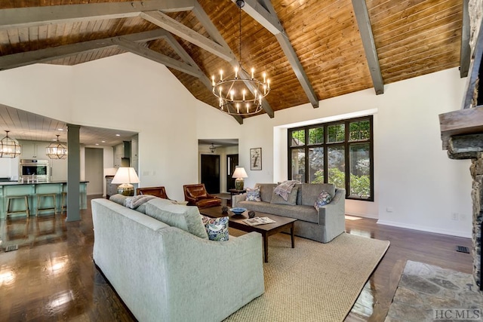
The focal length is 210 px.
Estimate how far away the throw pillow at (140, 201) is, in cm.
224.8
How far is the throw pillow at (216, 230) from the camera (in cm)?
186.2
